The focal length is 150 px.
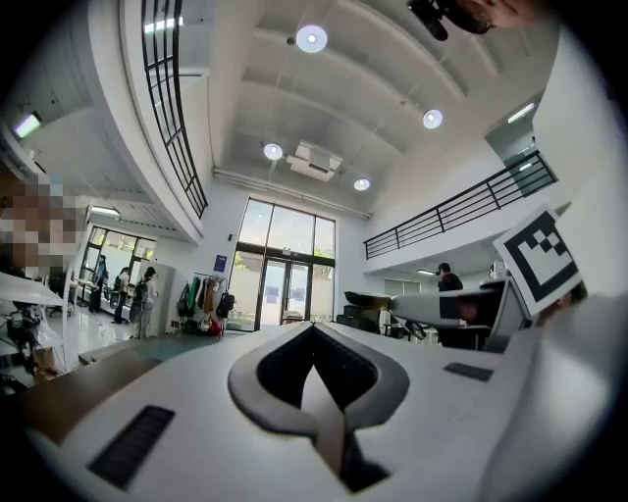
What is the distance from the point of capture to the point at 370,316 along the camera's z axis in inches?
104.20

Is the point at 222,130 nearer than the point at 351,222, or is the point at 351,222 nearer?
the point at 222,130

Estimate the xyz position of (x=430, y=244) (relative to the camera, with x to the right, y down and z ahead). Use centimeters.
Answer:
(313.1, -13.5, 330.4)

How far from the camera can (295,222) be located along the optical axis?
5.287m

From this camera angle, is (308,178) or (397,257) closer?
(397,257)

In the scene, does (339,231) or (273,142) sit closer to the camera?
(273,142)

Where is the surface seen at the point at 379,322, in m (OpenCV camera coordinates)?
(1.322, 1.427, 2.590)

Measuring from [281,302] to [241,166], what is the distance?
15.588 ft

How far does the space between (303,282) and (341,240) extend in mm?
2141

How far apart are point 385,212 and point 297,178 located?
349.8 cm

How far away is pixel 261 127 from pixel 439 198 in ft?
18.215

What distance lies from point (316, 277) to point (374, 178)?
4.535 meters

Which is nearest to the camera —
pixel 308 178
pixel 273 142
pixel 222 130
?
pixel 222 130

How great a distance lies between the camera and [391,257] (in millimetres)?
4460

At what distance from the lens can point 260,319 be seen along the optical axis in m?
3.908

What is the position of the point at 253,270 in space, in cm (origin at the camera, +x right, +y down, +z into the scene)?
(-174.5, 61.3, 423.2)

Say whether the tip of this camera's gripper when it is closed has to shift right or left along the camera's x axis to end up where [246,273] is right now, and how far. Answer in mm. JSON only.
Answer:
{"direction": "left", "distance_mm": 1927}

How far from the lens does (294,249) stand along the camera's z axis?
4.963 m

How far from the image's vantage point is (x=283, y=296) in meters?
4.380

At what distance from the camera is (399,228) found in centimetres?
440.6

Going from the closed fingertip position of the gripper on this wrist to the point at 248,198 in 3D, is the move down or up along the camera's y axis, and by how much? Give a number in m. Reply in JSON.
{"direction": "up", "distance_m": 1.764}

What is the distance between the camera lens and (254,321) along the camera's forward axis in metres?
3.843

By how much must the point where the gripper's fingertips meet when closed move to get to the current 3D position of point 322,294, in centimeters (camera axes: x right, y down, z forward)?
(34.4, 148.0, 478.3)

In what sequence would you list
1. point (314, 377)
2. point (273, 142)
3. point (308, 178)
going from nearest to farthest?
point (314, 377) < point (273, 142) < point (308, 178)

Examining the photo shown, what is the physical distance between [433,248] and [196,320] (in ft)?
20.353

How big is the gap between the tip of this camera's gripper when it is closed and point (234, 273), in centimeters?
450.7

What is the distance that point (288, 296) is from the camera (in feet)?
14.618
